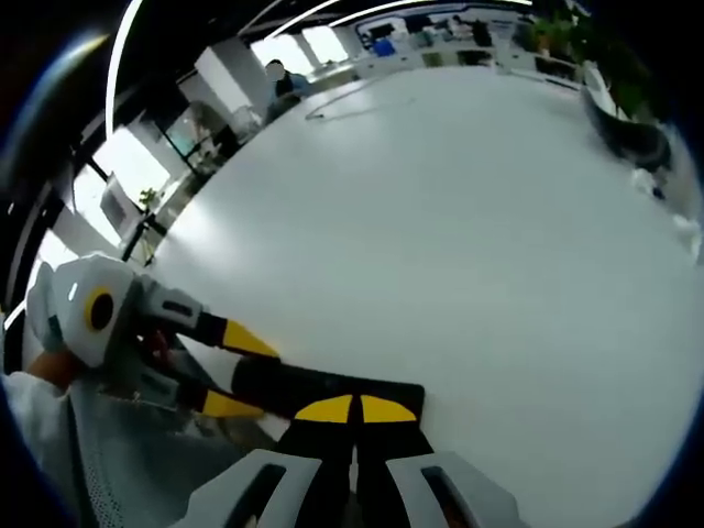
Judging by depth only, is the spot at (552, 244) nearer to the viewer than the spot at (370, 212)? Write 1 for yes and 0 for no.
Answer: 1
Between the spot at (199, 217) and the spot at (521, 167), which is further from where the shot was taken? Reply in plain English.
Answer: Out of the spot at (521, 167) and the spot at (199, 217), the one further from the camera is the spot at (199, 217).
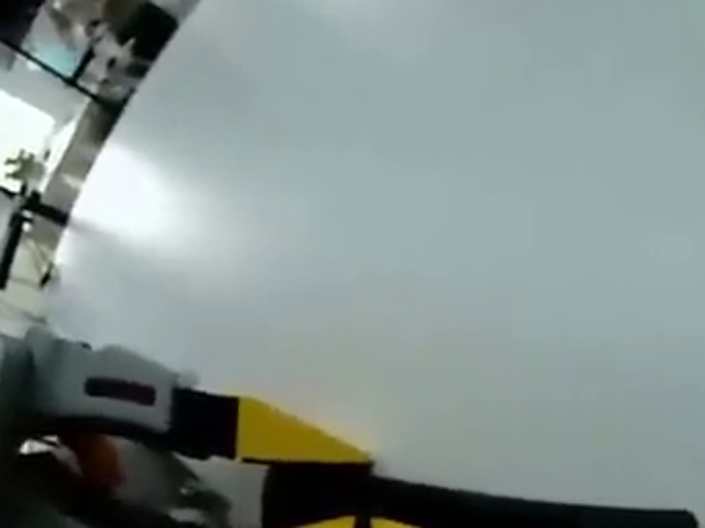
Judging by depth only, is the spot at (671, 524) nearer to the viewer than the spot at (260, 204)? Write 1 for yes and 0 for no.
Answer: 1
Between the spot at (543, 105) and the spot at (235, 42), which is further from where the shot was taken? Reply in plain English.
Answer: Out of the spot at (235, 42) and the spot at (543, 105), the one further from the camera is the spot at (235, 42).
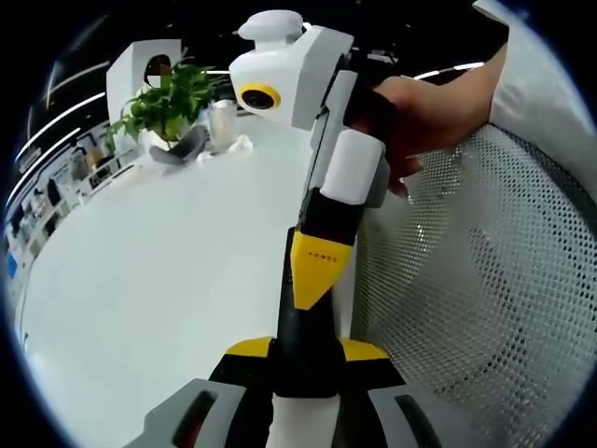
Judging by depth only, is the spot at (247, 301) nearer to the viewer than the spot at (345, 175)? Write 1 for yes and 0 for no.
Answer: 0
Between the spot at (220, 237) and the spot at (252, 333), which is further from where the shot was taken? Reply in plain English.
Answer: Out of the spot at (252, 333) and the spot at (220, 237), the one further from the camera is the spot at (220, 237).
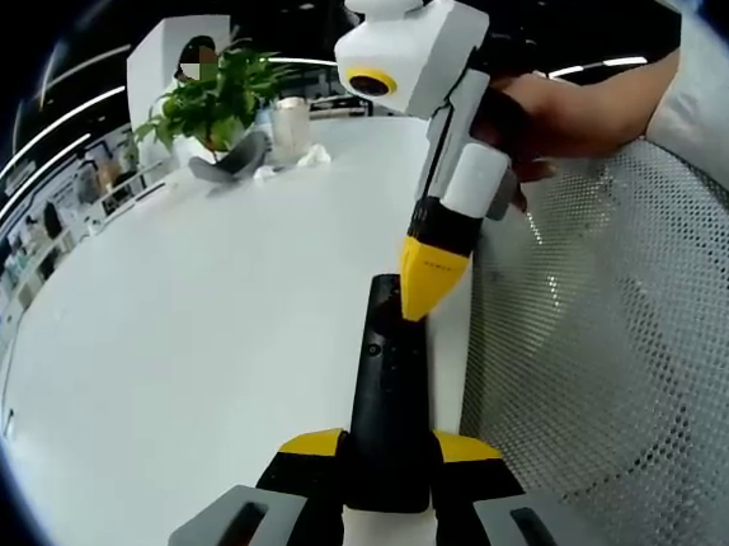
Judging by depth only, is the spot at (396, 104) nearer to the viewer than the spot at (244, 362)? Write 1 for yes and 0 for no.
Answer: 1
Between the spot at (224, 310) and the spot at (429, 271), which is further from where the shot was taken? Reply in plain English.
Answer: Out of the spot at (429, 271) and the spot at (224, 310), the one further from the camera is the spot at (224, 310).
